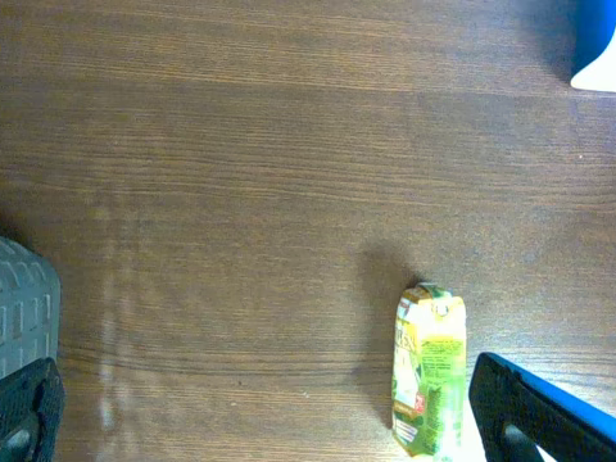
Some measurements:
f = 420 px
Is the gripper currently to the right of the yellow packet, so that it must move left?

no

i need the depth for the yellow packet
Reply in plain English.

32.4 centimetres or so.

